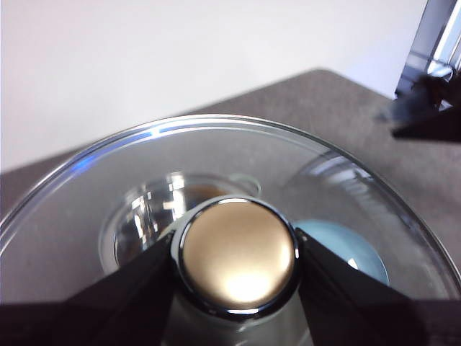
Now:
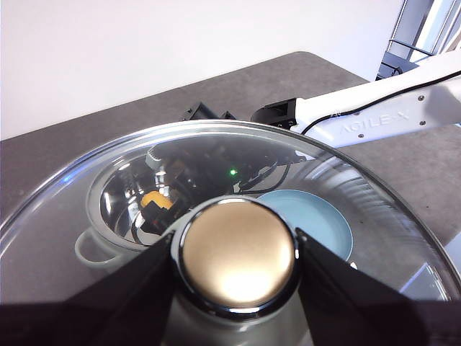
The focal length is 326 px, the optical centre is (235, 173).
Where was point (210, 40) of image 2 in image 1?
[227, 61]
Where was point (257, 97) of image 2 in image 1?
[276, 118]
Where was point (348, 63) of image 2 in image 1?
[367, 78]
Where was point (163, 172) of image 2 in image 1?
hidden
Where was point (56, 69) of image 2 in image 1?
[72, 96]
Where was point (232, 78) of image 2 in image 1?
[249, 99]
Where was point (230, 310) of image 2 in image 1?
moved
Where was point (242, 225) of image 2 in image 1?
moved
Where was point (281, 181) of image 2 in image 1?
hidden
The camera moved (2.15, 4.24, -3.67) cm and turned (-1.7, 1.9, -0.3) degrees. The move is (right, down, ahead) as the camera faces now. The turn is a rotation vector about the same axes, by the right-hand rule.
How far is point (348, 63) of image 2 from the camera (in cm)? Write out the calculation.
Same point in image 1: (367, 78)
Lens distortion: small
Corrected for the turn = (367, 78) rotated by (1.7, -1.9, 0.3) degrees = (356, 69)
Parallax in x = 356 - 348 = 8 px, too small to triangulate
Depth by eye ~ 154.4 cm
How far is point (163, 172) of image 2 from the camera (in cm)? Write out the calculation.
Same point in image 1: hidden, so can't triangulate
Depth by eye ~ 21.3 cm
